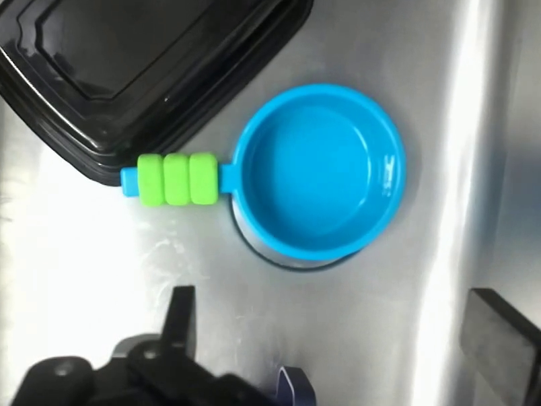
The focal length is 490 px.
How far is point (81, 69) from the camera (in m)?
0.297
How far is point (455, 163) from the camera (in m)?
0.369
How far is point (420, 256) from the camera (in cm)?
37.9
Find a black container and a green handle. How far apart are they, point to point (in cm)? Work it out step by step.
Black container: at (134, 75), depth ≈ 30.0 cm
Green handle: at (177, 180), depth ≈ 32.2 cm
Difference across the image ≈ 6.5 cm
Depth difference = 32.2 − 30.0 = 2.2 cm
Straight-line distance = √(difference across the image² + depth difference²) = √(6.5² + 2.2²) = 6.9 cm
